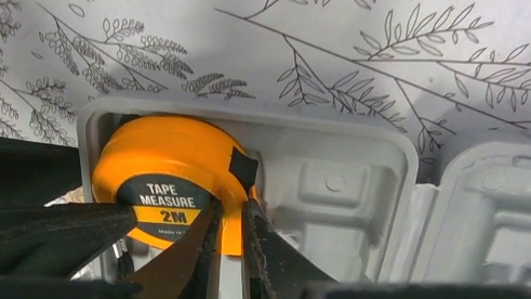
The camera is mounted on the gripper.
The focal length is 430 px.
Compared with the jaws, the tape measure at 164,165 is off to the left.
